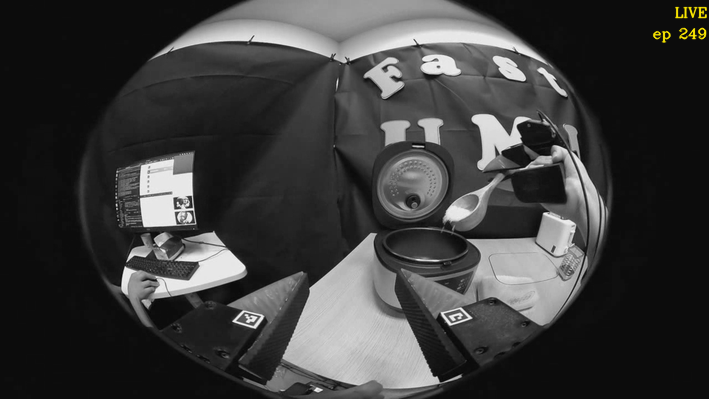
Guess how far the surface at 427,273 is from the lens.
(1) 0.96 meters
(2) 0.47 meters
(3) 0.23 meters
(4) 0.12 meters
3
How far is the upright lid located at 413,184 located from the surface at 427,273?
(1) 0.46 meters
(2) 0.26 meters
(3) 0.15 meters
2
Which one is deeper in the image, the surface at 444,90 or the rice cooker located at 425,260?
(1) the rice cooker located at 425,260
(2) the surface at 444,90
2
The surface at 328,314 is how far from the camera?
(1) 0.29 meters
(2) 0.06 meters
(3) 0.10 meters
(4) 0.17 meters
1
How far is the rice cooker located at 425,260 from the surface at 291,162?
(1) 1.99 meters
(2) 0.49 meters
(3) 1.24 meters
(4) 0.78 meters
4
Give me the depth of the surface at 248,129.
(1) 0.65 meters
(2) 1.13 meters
1
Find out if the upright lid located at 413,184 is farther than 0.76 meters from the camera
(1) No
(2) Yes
1
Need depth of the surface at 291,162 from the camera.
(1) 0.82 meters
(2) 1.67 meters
1
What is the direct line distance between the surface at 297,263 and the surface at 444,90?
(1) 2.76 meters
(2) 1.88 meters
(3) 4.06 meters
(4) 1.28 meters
4
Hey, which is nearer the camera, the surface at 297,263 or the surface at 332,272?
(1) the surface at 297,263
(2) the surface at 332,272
2
